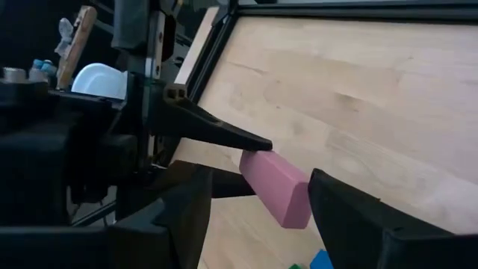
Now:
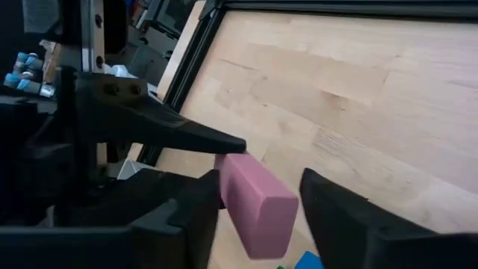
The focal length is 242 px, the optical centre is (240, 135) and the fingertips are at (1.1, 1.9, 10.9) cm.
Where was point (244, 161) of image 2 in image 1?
[272, 157]
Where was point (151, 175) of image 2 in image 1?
[186, 165]
